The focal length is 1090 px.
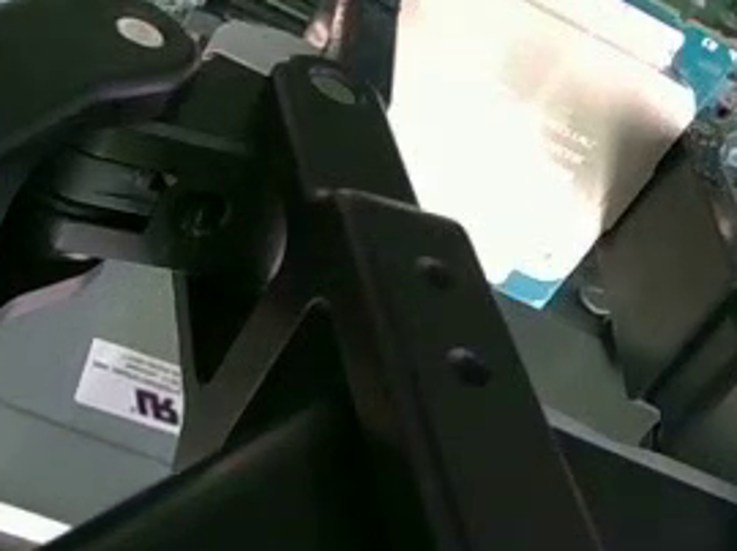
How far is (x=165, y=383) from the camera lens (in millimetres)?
216

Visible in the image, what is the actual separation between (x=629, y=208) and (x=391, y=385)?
9.1 centimetres

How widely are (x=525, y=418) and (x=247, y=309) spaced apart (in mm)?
39

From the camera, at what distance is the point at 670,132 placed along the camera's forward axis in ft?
0.49

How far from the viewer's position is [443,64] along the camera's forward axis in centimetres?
14.4

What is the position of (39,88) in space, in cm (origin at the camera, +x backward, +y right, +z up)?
(-9.3, -2.8, 1.6)

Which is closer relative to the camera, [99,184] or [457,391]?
[457,391]

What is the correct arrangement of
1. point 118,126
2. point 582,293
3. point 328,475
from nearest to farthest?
point 328,475 → point 118,126 → point 582,293

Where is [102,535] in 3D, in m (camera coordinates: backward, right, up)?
(-0.068, -0.016, -0.015)

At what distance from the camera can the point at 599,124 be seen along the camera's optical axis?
5.85 inches

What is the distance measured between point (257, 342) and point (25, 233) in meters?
0.03

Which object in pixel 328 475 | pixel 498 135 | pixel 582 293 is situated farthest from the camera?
pixel 582 293

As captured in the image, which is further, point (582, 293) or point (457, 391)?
point (582, 293)

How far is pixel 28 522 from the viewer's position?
0.18 metres

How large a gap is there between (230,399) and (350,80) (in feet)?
0.12

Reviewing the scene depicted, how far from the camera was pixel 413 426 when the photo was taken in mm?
74

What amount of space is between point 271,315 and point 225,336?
0.01m

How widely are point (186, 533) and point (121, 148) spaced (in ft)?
0.15

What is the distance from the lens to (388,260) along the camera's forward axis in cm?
8.8

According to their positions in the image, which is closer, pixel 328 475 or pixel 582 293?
pixel 328 475

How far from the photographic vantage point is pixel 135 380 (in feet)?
0.70

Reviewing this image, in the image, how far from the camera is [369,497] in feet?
0.25

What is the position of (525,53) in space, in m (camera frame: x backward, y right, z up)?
(-0.142, 0.021, 0.030)
